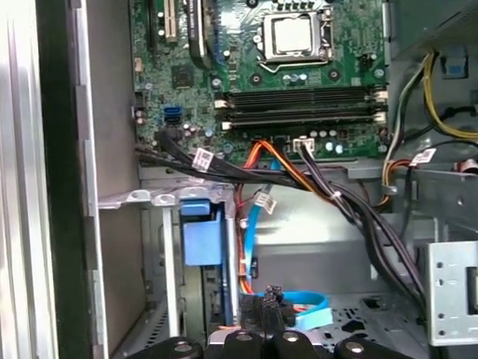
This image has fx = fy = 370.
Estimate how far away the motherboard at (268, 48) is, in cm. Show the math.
Real span ≈ 24.3 cm
Endpoints: (133, 51), (384, 47)
Span in pixels = √((384 - 133)² + (51 - 47)²) = 251 px
Depth = focal length × real span / span in pixels = 370 × 24.3 / 251 = 35.8 cm
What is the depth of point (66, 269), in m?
0.209
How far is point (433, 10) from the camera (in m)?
0.273
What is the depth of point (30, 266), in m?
0.393
